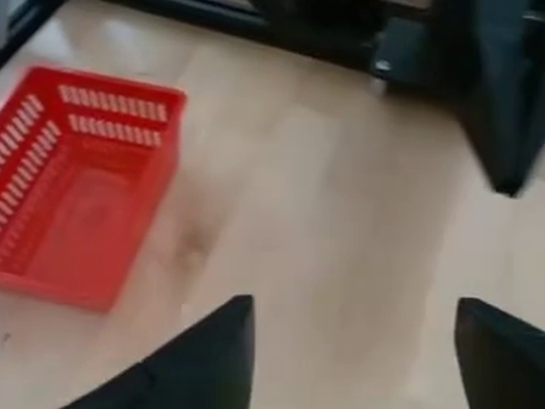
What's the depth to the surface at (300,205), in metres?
0.373 metres
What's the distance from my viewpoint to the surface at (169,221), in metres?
0.367 metres
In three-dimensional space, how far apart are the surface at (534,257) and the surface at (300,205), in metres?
0.163 metres
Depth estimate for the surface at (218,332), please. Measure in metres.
0.085 metres
